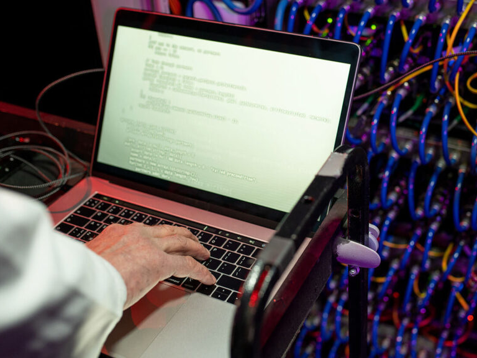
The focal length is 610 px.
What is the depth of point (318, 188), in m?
0.59
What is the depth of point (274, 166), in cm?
83.4
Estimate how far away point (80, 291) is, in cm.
54.8
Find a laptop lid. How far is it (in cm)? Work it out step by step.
Position in the image: (219, 110)
Opposite edges: (101, 106), (345, 116)
Size in the image = sqrt((345 - 101)^2 + (116 - 106)^2) = 244 px
Physical size: about 34.5 cm
Distance = focal length * physical size / size in the image = 610 * 34.5 / 244 = 86.2 cm
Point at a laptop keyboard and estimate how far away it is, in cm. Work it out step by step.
Position in the image: (211, 237)
Opposite edges: (76, 209), (248, 268)
Size in the image = sqrt((248 - 76)^2 + (268 - 209)^2) = 182 px
Physical size: about 25.0 cm
Distance = focal length * physical size / size in the image = 610 * 25.0 / 182 = 83.8 cm
